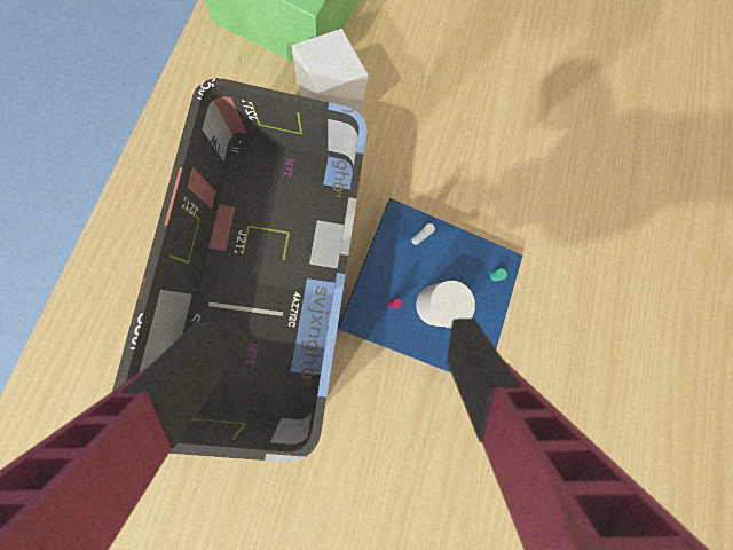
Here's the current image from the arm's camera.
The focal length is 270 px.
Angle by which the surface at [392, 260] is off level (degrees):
0
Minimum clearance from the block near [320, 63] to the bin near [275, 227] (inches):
0.7
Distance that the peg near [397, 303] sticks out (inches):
0.6
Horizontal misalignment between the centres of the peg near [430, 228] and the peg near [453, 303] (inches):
1.8
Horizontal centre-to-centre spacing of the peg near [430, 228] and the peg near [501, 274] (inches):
2.4
